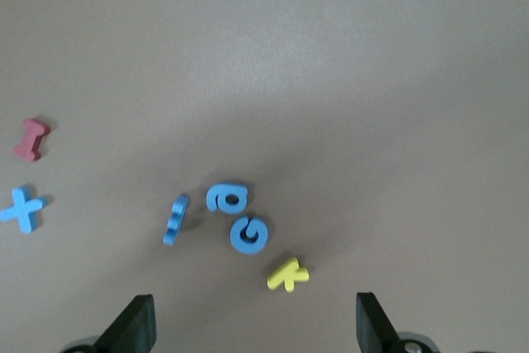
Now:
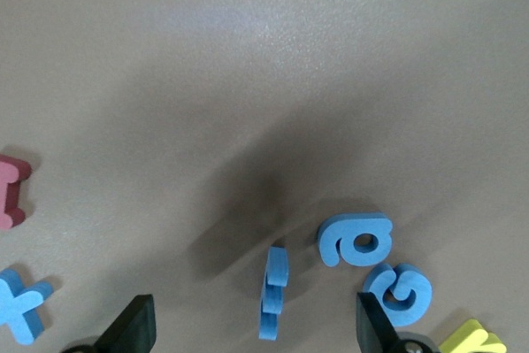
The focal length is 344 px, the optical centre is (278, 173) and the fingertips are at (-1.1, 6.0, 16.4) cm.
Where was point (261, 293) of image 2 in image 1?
[169, 218]
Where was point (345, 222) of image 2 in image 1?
[222, 186]
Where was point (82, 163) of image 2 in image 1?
[80, 131]
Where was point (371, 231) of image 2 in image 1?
[236, 193]
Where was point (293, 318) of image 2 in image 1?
[187, 241]
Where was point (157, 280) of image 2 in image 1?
[109, 205]
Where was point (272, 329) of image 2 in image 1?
[171, 237]
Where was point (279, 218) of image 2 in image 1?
[187, 180]
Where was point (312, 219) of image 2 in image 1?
[206, 183]
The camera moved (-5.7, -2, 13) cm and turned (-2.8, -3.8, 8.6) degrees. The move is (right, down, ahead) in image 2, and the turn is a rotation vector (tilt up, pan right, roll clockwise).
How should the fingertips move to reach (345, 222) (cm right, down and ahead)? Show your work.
Match in image 1: (222, 186)
Lens distortion: small
Corrected for the turn = (222, 186) rotated by (2.8, 3.8, -8.6) degrees = (246, 176)
Shift in x = 246 - 345 = -99 px
Pixels from centre = 246 - 278 = -32 px
Depth = (focal length * move right - pixels from centre * move ahead) / shift = (344 * (-5.7) - (-32) * 13) / (-99) = (-1960.8 - (-416)) / (-99) = -1544.8 / (-99) = 15.6 cm
Right of the camera = (x - centre x) * depth / focal length = (345 - 278) * 15.6 / 344 = 3.0 cm
Down from the camera = (y - centre y) * depth / focal length = (222 - 173) * 15.6 / 344 = 2.2 cm
From the fingertips = (right, down, depth) - fingertips = (3.0, 2.2, 15.6) - (-1.1, 6.0, 16.4) = (4.1, -3.8, -0.8) cm
Is that point where the fingertips would close? no
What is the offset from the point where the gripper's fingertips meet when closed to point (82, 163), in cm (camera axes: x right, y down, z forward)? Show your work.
Match in image 1: (80, 131)
Lens distortion: small
Corrected for the turn = (80, 131) rotated by (2.8, 3.8, -8.6) degrees = (103, 143)
Shift in x = 103 - 82 = 21 px
Pixels from centre = 103 - 278 = -175 px
Depth = (focal length * move right - pixels from centre * move ahead) / shift = (344 * (-5.7) - (-175) * 13) / 21 = (-1960.8 - (-2275)) / 21 = 314.2 / 21 = 15.0 cm
Right of the camera = (x - centre x) * depth / focal length = (82 - 278) * 15.0 / 344 = -8.5 cm
Down from the camera = (y - centre y) * depth / focal length = (163 - 173) * 15.0 / 344 = -0.4 cm
From the fingertips = (right, down, depth) - fingertips = (-8.5, -0.4, 15.0) - (-1.1, 6.0, 16.4) = (-7.4, -6.4, -1.4) cm
Is that point where the fingertips would close? no
